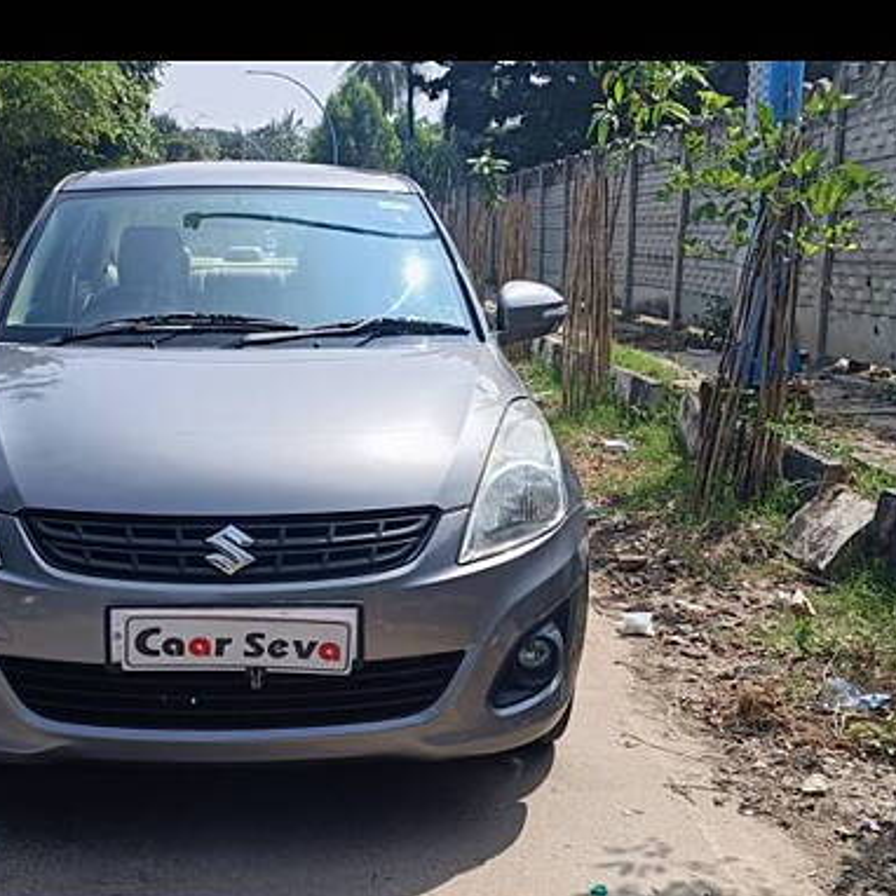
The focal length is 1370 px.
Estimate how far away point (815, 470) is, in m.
6.186
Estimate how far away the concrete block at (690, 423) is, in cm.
739.8
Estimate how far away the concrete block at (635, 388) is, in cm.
948.8
